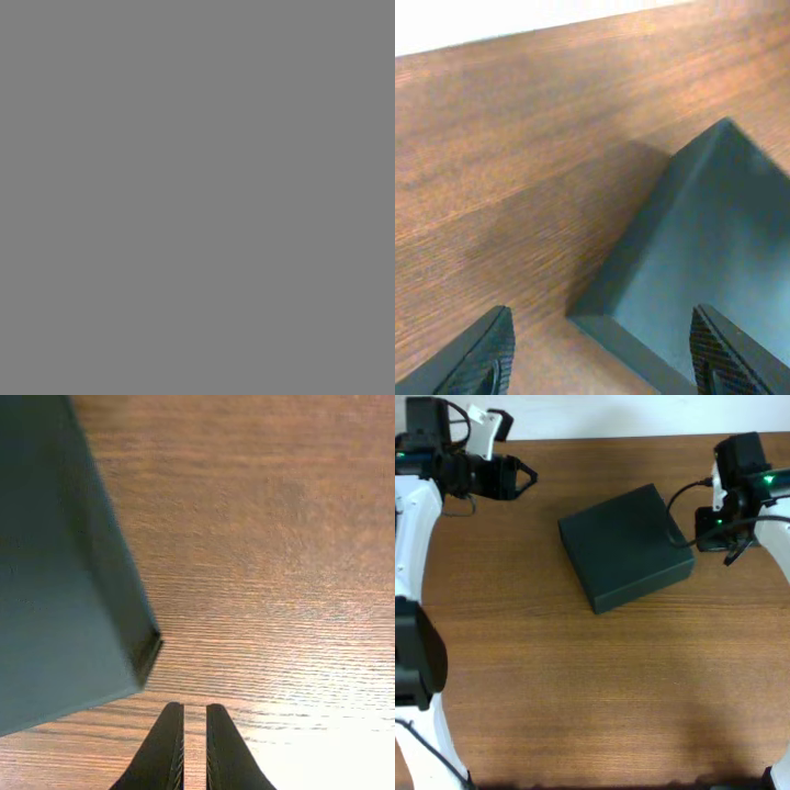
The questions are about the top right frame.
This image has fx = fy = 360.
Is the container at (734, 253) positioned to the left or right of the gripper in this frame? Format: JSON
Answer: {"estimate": "right"}
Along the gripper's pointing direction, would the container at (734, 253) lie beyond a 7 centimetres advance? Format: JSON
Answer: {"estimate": true}
